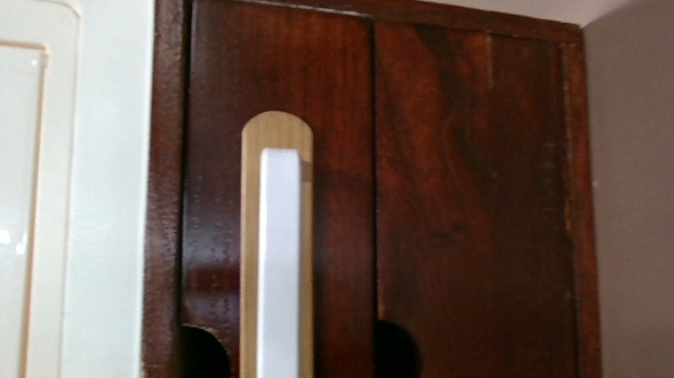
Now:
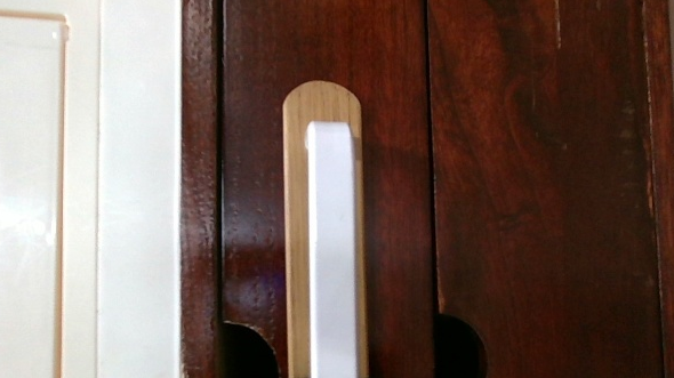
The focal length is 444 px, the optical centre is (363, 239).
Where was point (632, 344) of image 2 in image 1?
[551, 350]
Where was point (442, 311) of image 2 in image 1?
[382, 317]
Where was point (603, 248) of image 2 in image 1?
[527, 264]
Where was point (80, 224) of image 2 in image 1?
[51, 233]
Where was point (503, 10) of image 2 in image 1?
[441, 54]
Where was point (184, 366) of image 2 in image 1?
[143, 364]
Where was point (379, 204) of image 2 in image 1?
[327, 222]
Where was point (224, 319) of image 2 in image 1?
[182, 322]
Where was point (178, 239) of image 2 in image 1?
[142, 249]
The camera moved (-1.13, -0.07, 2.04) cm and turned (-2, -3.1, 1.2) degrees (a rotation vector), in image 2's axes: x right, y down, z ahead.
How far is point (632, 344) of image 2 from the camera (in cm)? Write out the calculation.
Match in image 1: (551, 350)
Lens distortion: small
Corrected for the turn = (551, 350) rotated by (2, 3.1, -1.2) degrees = (581, 332)
Shift in x = 581 - 632 = -51 px
Pixels from centre = 581 - 363 = 218 px
Depth = (focal length * move right - pixels from centre * move ahead) / shift = (444 * (-1.13) - 218 * 2.04) / (-51) = (-501.72 - 444.72) / (-51) = -946.44 / (-51) = 18.6 cm
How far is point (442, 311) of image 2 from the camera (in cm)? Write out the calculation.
Match in image 1: (382, 317)
Lens distortion: small
Corrected for the turn = (382, 317) rotated by (2, 3.1, -1.2) degrees = (407, 301)
Shift in x = 407 - 442 = -35 px
Pixels from centre = 407 - 363 = 44 px
Depth = (focal length * move right - pixels from centre * move ahead) / shift = (444 * (-1.13) - 44 * 2.04) / (-35) = (-501.72 - 89.76) / (-35) = -591.48 / (-35) = 16.9 cm
